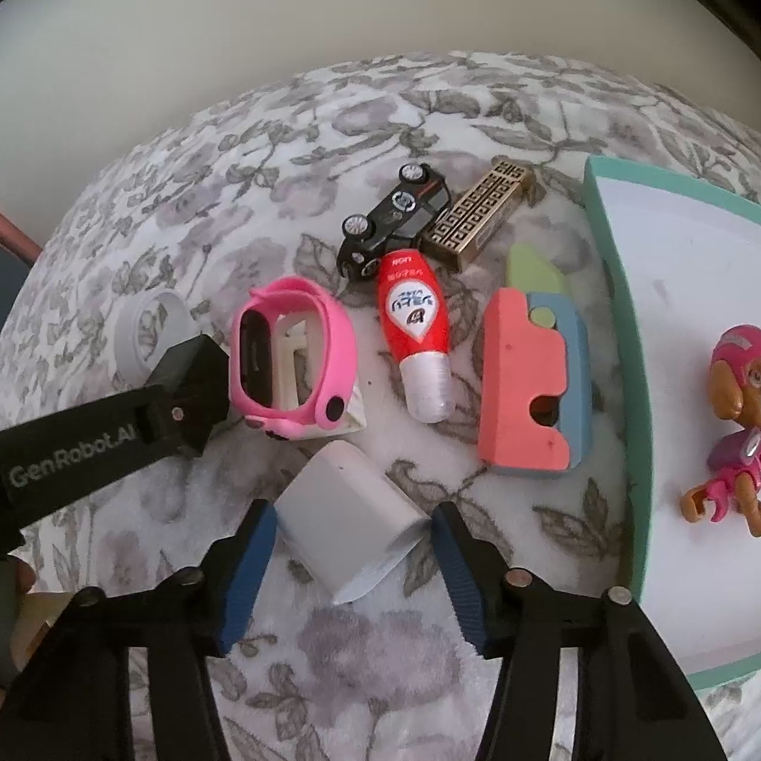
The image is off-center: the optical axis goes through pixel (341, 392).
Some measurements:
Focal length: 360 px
[request] camera frame is x right, y down, z forward. where is the red bottle, in centimetres?
[reply] (2.5, -4.1, 13.6)
[request] How is the black toy car positioned relative to the camera? Give its x, y, z in centimetres, where the axes are x right, y down, z forward.
[reply] (2.7, -9.2, 14.4)
[request] Where in 3D space is the pink watch, relative to the camera? Use the camera axes x right, y down, z forward and give the answer in centimetres.
[reply] (-2.2, -4.3, 13.1)
